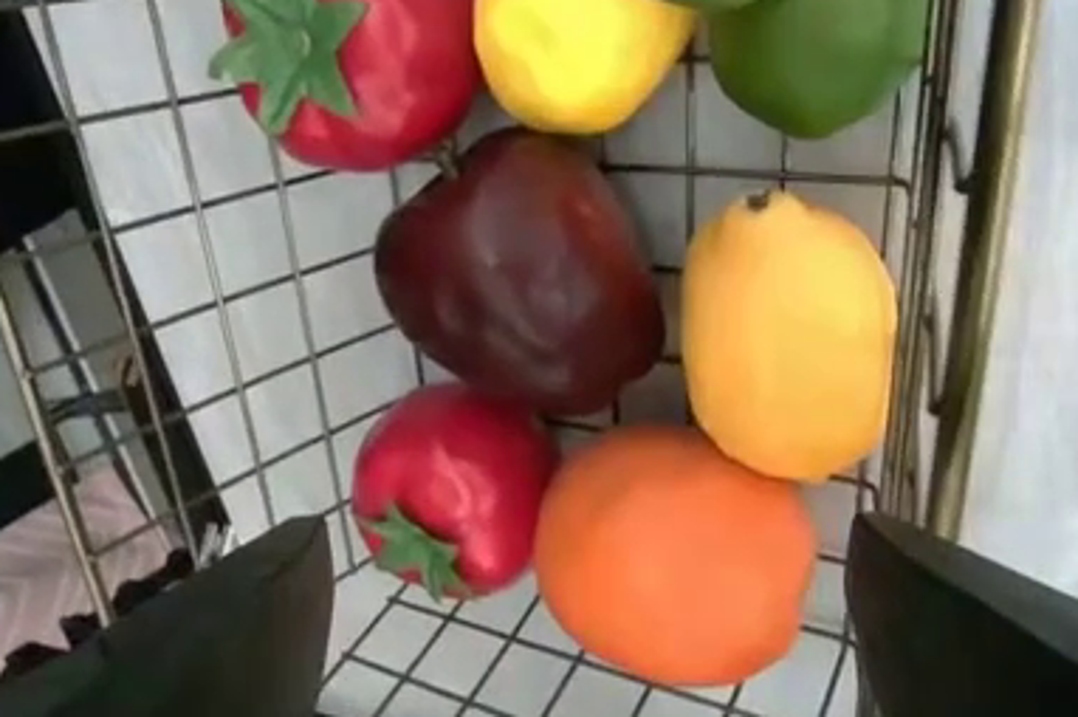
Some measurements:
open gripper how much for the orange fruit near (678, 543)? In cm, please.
7.0 cm
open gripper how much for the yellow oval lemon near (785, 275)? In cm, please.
4.7 cm
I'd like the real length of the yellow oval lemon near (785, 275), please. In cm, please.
6.6 cm
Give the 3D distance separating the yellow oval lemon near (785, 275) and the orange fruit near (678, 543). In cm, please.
7.1 cm
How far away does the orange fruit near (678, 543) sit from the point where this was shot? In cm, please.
22.9 cm
